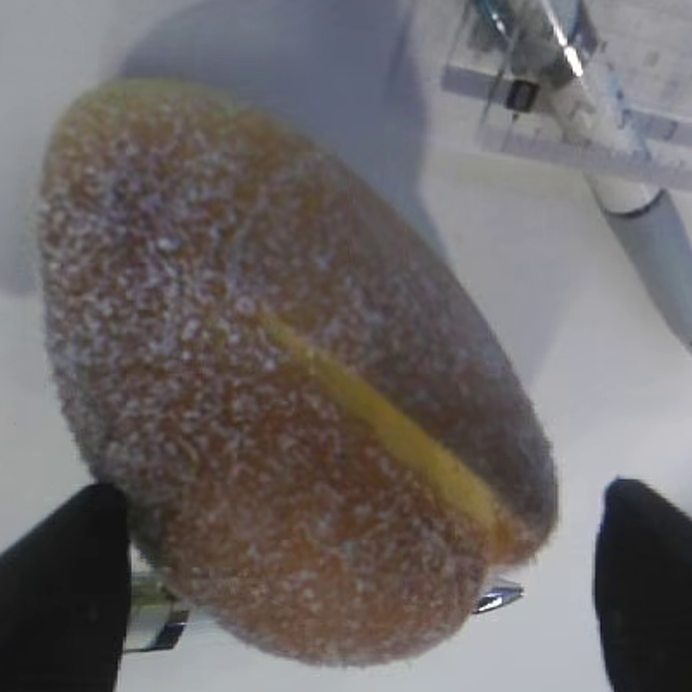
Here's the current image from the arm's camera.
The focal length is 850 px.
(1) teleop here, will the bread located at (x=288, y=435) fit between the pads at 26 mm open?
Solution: No.
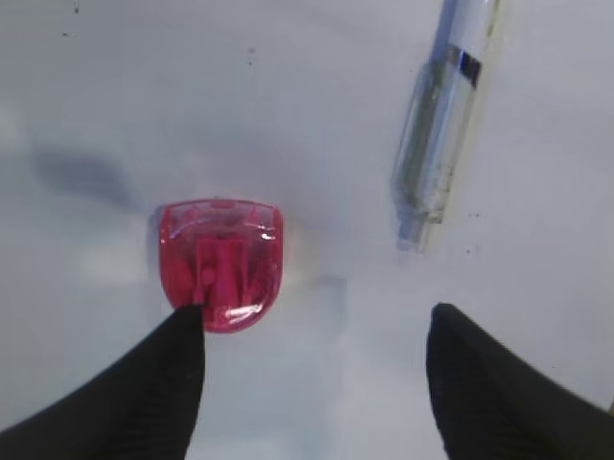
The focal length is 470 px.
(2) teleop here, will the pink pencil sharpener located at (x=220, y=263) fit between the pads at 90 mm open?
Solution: Yes.
